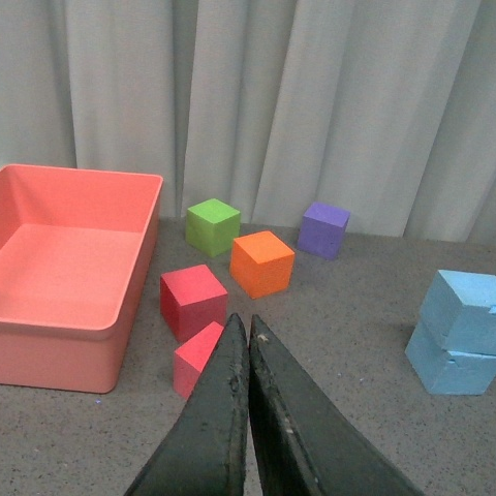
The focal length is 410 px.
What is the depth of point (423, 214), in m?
0.70
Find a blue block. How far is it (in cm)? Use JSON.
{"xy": [471, 314], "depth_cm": 37.9}
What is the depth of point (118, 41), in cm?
58.3
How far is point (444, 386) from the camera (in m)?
0.43
